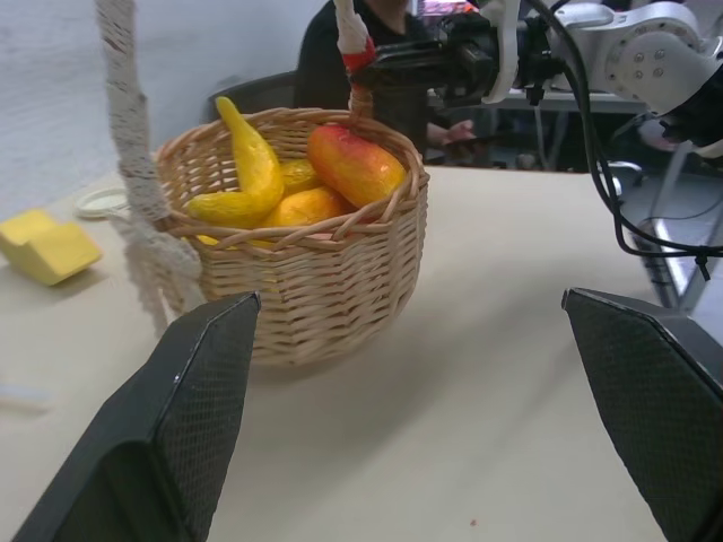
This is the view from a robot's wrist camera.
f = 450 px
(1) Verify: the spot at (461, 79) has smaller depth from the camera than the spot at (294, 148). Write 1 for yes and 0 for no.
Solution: 1
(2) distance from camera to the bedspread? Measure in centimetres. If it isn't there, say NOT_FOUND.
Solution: NOT_FOUND
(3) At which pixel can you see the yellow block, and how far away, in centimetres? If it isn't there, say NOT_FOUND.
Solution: (46, 246), 46.5 cm
